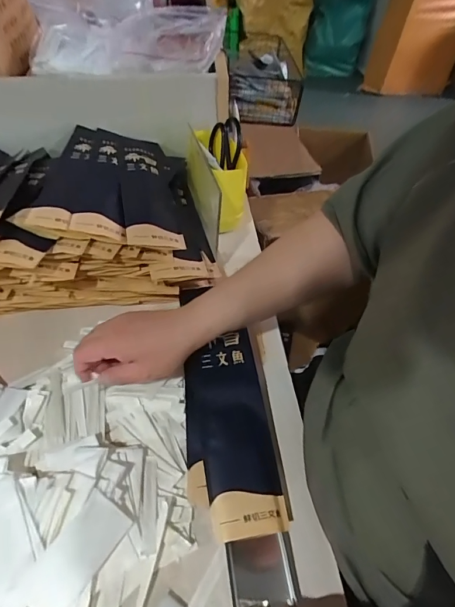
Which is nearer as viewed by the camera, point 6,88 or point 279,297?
point 279,297

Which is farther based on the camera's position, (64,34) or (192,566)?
(64,34)

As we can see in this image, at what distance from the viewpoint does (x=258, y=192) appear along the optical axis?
1053mm

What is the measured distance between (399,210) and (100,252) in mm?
336

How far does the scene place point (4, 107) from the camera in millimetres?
628

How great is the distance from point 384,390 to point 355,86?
8.798 feet

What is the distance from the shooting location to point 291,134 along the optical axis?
100.7cm

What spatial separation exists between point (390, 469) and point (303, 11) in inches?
105.36

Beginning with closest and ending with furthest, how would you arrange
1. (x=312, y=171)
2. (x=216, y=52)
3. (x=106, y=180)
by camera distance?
(x=106, y=180)
(x=216, y=52)
(x=312, y=171)

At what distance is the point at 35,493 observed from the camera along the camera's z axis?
36.6cm

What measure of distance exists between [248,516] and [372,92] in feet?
8.93

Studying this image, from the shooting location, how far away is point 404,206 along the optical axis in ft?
1.00

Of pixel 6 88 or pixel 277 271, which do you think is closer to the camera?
pixel 277 271

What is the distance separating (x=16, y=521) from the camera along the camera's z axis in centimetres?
34.7

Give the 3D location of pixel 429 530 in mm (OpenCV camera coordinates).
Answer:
(137, 154, 261)

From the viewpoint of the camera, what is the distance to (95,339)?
1.266 feet

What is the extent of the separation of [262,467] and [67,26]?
2.125ft

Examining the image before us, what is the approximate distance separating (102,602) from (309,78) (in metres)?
2.79

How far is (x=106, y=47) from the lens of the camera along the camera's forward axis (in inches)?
24.81

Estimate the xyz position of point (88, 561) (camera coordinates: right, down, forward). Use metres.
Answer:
(-0.117, 0.216, 0.323)

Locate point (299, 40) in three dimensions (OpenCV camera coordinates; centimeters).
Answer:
(42.3, -155.4, 227.4)

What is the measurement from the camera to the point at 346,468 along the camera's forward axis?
34.5 cm

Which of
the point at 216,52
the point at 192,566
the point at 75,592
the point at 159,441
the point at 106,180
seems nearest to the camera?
the point at 75,592
